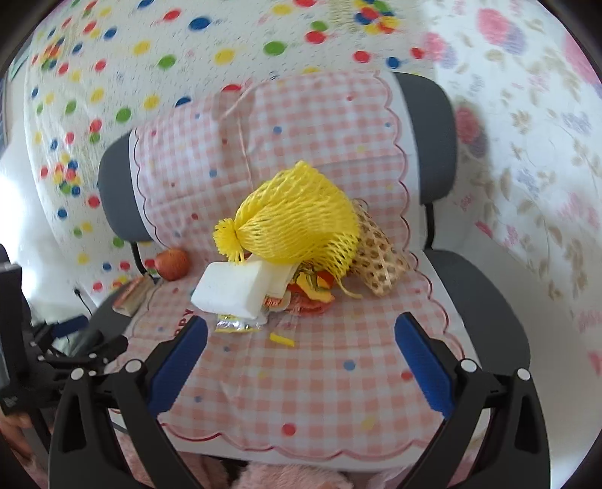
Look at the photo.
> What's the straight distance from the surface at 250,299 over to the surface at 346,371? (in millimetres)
~161 mm
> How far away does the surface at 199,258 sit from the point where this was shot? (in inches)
~18.7 in
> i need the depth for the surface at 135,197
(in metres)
~0.439 m
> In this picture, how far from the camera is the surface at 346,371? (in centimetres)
~27.9 cm
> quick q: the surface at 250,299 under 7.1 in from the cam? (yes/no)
no
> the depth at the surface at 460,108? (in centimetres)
~43.2 cm
